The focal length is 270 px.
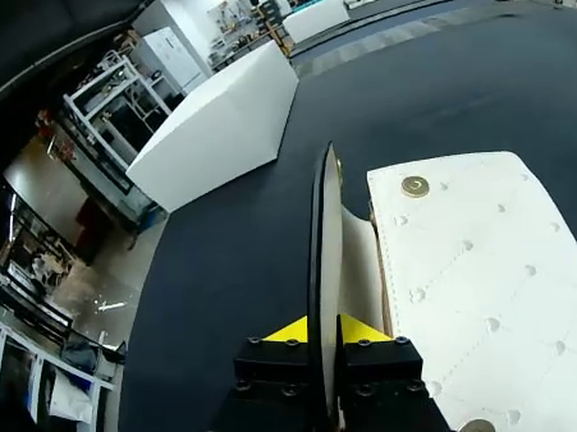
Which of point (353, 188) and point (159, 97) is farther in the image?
point (159, 97)

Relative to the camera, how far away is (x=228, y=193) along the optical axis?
18.71 inches

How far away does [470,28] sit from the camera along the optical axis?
43.6cm

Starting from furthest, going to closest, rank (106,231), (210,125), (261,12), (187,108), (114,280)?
1. (261,12)
2. (106,231)
3. (114,280)
4. (187,108)
5. (210,125)

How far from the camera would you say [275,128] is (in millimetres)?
482

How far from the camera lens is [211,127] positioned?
0.42m

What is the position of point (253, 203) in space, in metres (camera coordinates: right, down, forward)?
(-0.052, -0.018, 0.404)

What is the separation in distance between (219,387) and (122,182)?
9.806 feet

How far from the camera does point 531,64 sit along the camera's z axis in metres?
0.26

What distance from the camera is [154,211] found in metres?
3.05

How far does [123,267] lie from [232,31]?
4.45 metres

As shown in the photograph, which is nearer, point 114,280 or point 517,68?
point 517,68

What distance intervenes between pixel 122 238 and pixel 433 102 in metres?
3.78

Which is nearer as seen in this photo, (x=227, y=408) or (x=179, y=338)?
(x=227, y=408)

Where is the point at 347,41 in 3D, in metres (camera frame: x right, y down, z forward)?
(0.186, -0.620, 0.798)

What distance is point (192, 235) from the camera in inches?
18.02

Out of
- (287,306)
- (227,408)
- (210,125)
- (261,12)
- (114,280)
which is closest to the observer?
(227,408)

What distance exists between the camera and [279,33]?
3877 mm

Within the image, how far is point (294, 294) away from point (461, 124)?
0.28 m

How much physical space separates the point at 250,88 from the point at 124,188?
285.9 cm

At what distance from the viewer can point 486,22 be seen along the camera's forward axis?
1.392 feet

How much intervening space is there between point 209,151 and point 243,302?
283 mm

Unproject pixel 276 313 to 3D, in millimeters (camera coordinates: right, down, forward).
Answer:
(-13, 96, 256)
